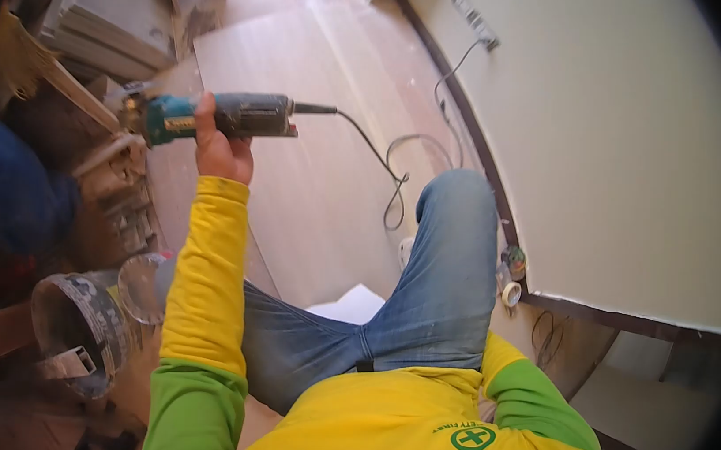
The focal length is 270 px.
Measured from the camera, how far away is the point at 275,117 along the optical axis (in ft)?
0.975

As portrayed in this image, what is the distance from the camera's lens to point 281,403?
0.361 metres

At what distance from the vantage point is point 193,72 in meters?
0.668

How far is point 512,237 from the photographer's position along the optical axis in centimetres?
92.6

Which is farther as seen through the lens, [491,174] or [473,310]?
[491,174]

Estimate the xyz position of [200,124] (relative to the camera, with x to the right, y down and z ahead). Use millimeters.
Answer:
(-185, -118, 263)

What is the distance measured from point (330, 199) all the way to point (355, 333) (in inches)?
17.48

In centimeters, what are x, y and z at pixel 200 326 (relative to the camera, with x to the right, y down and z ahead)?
(-17.2, 11.2, 24.6)

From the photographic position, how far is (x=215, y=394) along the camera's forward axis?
222 mm

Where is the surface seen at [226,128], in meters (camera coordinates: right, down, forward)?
(-0.162, -0.119, 0.290)

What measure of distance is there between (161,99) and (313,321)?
15.98 inches

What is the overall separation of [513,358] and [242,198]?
0.488 meters

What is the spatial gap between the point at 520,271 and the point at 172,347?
1.104 meters

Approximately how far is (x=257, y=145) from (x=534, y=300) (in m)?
1.166

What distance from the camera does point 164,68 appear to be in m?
0.633

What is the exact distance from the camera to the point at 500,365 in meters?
0.377

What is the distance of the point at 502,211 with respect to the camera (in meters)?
0.937

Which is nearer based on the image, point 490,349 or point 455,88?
point 490,349

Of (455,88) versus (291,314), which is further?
(455,88)

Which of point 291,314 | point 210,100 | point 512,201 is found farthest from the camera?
point 512,201

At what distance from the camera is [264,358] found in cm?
33.9

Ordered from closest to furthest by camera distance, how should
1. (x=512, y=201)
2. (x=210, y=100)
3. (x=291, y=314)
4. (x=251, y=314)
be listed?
(x=210, y=100), (x=251, y=314), (x=291, y=314), (x=512, y=201)

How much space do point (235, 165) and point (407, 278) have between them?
31.4 centimetres
